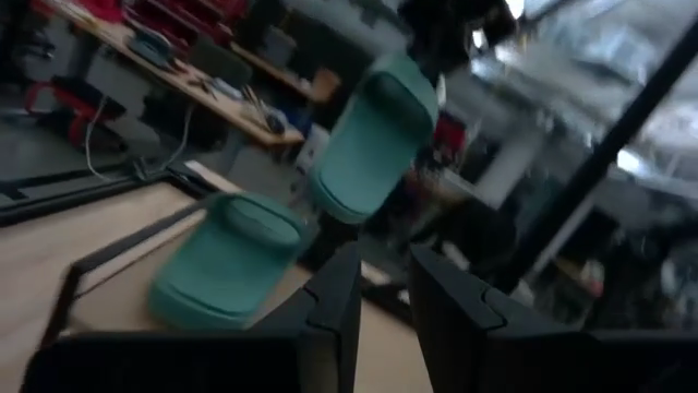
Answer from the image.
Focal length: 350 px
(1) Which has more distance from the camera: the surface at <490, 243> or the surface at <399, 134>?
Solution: surface at <490, 243>
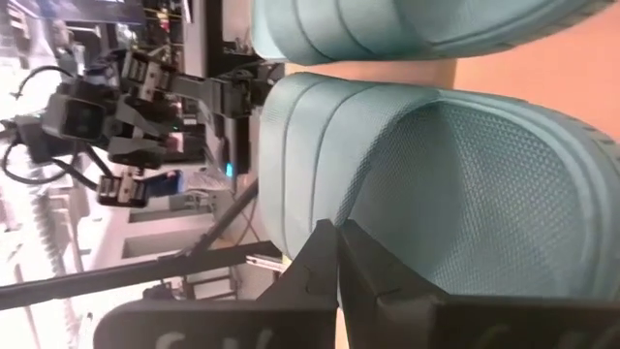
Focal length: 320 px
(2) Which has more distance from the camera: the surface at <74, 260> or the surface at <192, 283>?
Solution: surface at <192, 283>
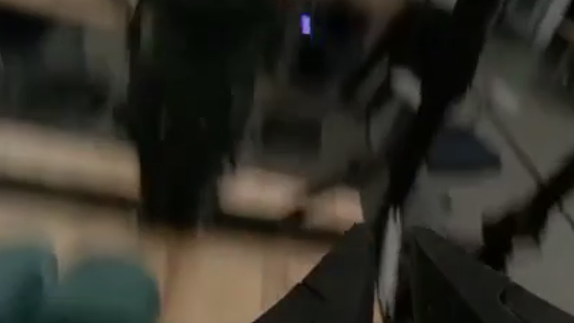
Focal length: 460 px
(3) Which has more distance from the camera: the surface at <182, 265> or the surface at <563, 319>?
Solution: surface at <182, 265>
